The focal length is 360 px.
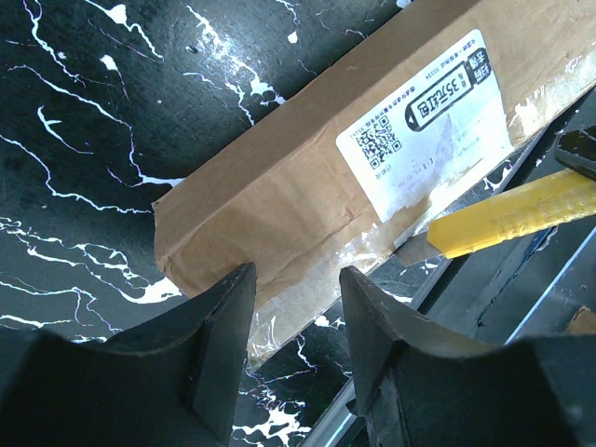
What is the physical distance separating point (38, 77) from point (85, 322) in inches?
5.04

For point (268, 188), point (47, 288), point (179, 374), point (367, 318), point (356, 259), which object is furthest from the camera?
point (47, 288)

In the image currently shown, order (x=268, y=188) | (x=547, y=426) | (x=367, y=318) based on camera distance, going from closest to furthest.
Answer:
(x=547, y=426), (x=367, y=318), (x=268, y=188)

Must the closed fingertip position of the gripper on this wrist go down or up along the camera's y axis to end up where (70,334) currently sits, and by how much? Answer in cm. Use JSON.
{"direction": "down", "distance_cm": 4.1}

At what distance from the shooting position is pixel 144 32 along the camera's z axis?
6.51 inches

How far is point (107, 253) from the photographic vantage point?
194 millimetres

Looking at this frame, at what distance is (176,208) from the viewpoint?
0.16 meters

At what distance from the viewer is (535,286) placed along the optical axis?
0.35 meters

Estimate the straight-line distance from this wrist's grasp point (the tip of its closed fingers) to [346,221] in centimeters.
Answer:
3.1

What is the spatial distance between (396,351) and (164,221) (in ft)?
0.38

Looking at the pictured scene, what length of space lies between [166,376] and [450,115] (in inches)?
5.75

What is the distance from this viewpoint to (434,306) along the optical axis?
30.8cm

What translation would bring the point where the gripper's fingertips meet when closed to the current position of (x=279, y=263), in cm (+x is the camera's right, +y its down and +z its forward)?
(-0.6, -0.4, 0.1)

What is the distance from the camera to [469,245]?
0.478ft

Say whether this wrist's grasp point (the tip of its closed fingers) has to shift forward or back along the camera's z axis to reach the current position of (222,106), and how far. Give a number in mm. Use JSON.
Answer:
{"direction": "forward", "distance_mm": 40}

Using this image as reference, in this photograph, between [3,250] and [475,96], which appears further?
[3,250]

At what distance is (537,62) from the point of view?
16.0 cm

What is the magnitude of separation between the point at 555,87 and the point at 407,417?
173 millimetres

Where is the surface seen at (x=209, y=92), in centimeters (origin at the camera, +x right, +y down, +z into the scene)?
(-4.6, -6.9, 18.5)

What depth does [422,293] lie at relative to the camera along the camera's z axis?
11.88 inches

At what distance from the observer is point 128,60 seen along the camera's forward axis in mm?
167

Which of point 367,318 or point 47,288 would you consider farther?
point 47,288

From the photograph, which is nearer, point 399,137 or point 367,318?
point 367,318

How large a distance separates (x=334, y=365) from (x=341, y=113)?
0.22 meters

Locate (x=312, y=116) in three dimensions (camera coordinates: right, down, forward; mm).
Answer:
(5, -44, 145)

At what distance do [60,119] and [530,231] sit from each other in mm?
206

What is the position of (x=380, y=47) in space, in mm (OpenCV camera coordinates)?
(35, -77, 154)
